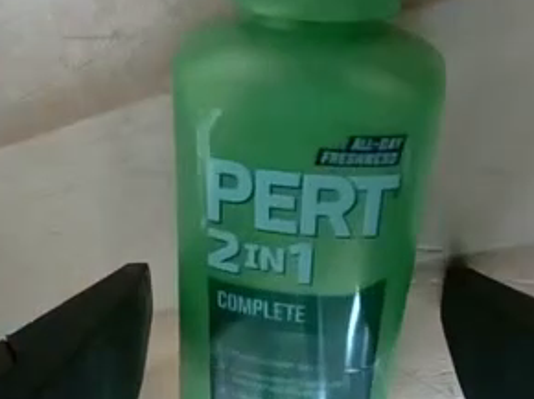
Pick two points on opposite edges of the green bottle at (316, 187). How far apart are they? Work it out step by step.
Physical span ≈ 3.4 cm
Endpoints: (177, 187), (424, 187)
Span in the image = 424 − 177 = 247 px
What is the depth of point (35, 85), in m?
0.107
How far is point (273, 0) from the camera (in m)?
0.073
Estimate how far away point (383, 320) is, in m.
0.088
